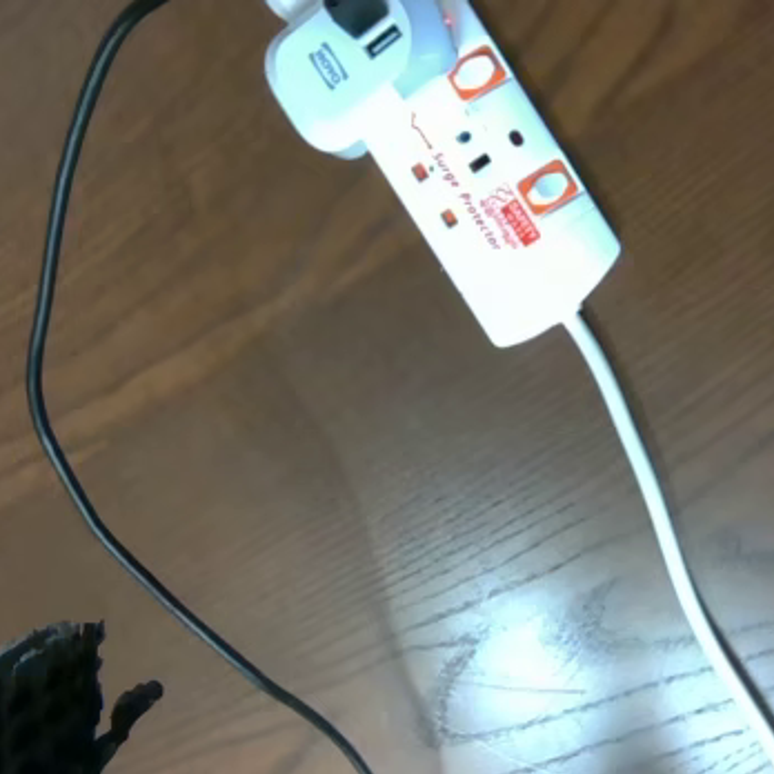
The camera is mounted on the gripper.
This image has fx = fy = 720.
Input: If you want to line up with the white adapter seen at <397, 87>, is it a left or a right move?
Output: Left.
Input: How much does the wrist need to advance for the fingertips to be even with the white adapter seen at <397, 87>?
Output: 21.4 cm.
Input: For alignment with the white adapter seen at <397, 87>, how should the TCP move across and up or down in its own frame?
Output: Left 1.4 cm and up 6.5 cm.
